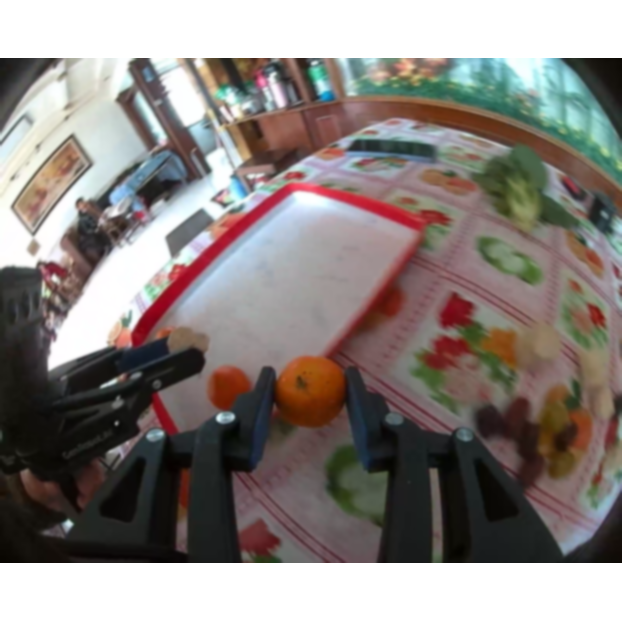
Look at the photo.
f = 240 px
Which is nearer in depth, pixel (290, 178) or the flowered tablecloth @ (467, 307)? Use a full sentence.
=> Comparing pixel (290, 178) and the flowered tablecloth @ (467, 307), the smaller distance from the camera belongs to the flowered tablecloth @ (467, 307).
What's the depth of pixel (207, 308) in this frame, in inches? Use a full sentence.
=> From the viewpoint of this photo, pixel (207, 308) is 9.8 inches away.
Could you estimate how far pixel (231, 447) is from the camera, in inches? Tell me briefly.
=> The camera sees pixel (231, 447) at a depth of 2.6 inches.
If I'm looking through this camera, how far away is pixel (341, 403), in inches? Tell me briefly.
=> Pixel (341, 403) appears at a camera distance of 4.1 inches.
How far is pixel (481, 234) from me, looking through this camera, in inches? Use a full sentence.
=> Relative to the camera, pixel (481, 234) sits at a depth of 8.0 inches.
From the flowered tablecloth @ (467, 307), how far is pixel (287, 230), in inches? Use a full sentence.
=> The segment joining the flowered tablecloth @ (467, 307) and pixel (287, 230) has a length of 8.6 inches.
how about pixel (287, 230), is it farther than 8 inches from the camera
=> Yes
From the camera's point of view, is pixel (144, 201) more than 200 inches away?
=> No
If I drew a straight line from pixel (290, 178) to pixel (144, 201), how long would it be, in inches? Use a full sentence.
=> A string stretched from pixel (290, 178) to pixel (144, 201) would measure 153.3 inches.
